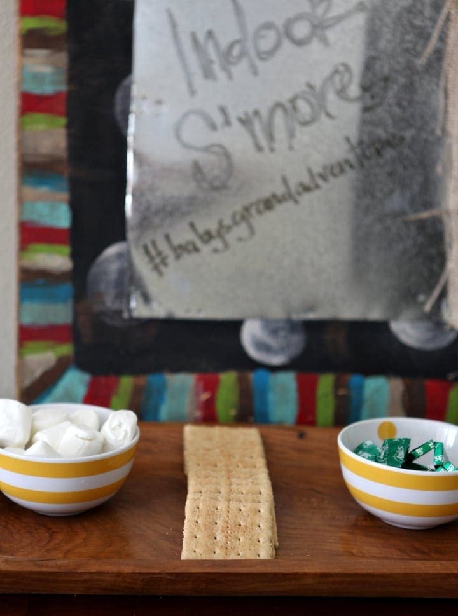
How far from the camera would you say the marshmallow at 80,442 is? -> 70.4 cm
